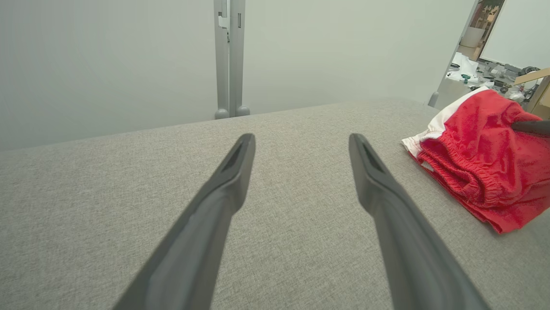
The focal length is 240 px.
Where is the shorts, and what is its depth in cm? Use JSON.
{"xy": [489, 165], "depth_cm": 28.1}
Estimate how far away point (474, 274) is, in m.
0.21
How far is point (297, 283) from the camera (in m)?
0.18
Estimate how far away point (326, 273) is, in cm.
19.0
